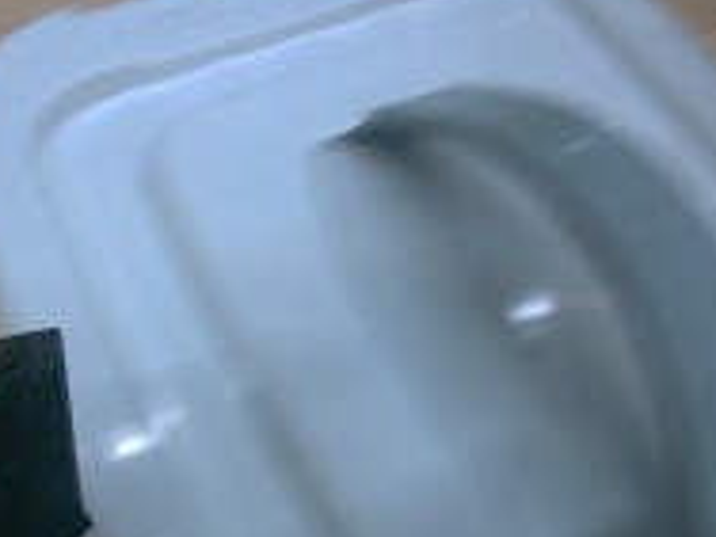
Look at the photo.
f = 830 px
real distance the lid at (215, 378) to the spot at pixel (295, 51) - 0.090 m
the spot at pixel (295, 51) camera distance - 0.210 m
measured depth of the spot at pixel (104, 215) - 0.179 m
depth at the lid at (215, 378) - 0.162 m
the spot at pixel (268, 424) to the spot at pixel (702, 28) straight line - 0.161 m
